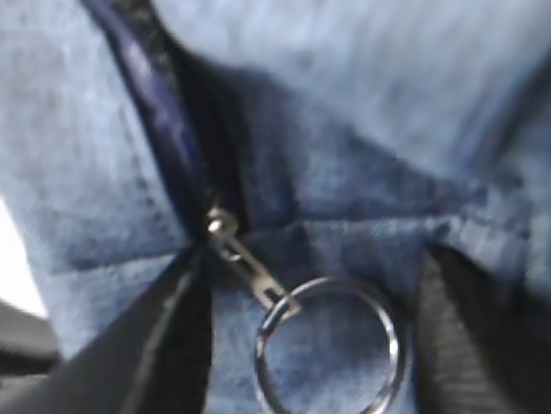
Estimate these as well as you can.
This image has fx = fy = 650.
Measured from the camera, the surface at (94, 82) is 9.5 cm away.
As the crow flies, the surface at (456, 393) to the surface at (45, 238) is 6.7 cm.
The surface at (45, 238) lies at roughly 10.7 cm from the camera.
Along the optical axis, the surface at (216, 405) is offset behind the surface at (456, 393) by 3.1 cm.
